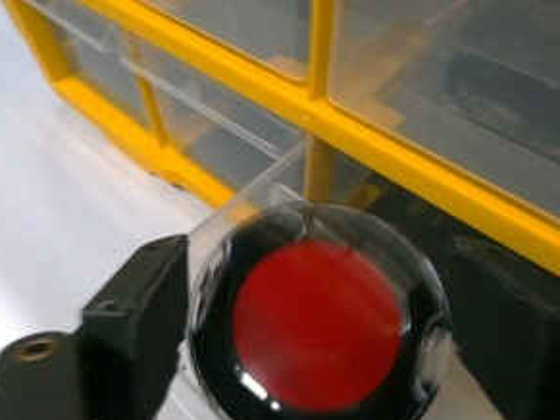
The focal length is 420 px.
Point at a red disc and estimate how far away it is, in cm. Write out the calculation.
Location: (316, 315)
Edge pixels: (317, 241), (317, 411)
Size in the image = 411 - 241 = 170 px
Actual size ≈ 3.4 cm
Depth = focal length * actual size / size in the image = 420 * 3.4 / 170 = 8.4 cm
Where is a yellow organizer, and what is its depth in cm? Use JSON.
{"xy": [555, 172], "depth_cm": 10.8}
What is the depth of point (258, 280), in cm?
8.9
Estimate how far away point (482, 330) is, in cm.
8.0
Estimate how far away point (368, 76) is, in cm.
13.0
